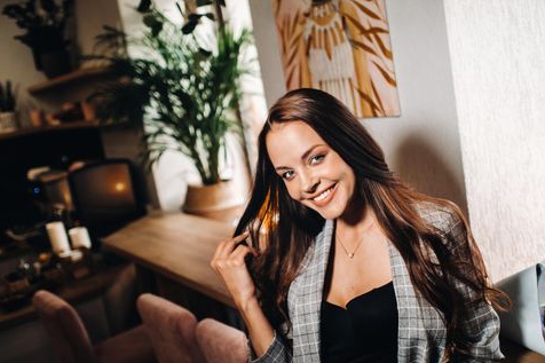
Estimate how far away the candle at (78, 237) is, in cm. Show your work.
Edges: (69, 237), (90, 237)
True size: about 13.4 cm
Size in pixels = 90 - 69 = 21 px
Focal length: about 560 px
Depth = focal length * true size / size in pixels = 560 * 13.4 / 21 = 357.3 cm
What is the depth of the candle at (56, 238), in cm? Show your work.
Edges: (53, 221), (63, 254)
True size: about 21.8 cm
Size in pixels = sqrt((63 - 53)^2 + (254 - 221)^2) = 34 px
Depth = focal length * true size / size in pixels = 560 * 21.8 / 34 = 359.1 cm
